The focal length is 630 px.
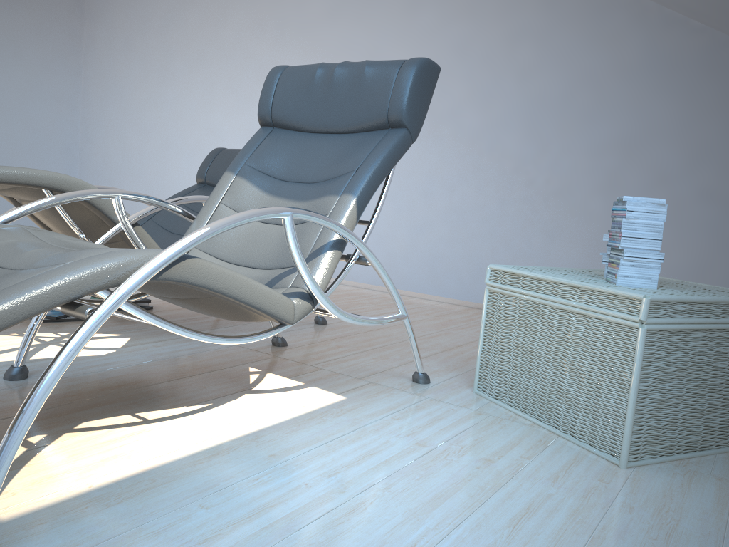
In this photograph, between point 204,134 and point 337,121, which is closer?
point 337,121

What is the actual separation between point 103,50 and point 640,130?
5.79 metres

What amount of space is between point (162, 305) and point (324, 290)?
2048 millimetres

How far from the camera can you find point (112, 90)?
7.00 metres

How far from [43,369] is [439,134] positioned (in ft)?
11.1

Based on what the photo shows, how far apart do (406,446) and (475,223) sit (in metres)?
3.06

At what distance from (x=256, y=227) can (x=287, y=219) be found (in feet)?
1.89

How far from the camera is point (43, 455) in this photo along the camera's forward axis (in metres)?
1.58

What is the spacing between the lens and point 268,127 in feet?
8.58

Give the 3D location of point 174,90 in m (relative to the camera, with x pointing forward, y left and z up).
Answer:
(6.44, 1.94, 1.87)

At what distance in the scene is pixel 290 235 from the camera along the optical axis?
5.74 ft

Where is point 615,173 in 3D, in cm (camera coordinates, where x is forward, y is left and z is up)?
(415, -165, 66)

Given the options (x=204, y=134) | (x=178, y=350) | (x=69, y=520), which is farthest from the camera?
(x=204, y=134)

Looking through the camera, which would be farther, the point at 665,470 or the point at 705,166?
the point at 705,166

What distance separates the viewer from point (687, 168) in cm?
391

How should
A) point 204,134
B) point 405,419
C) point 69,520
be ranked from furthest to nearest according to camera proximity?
1. point 204,134
2. point 405,419
3. point 69,520

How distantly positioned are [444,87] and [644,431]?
3.48 m

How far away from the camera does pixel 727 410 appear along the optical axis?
205 cm

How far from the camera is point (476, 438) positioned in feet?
6.51

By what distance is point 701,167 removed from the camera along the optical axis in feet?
12.7

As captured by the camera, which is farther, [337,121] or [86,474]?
[337,121]

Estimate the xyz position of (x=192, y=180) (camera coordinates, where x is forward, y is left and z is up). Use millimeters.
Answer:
(6358, 1732, 936)

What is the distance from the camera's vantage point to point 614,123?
414 centimetres
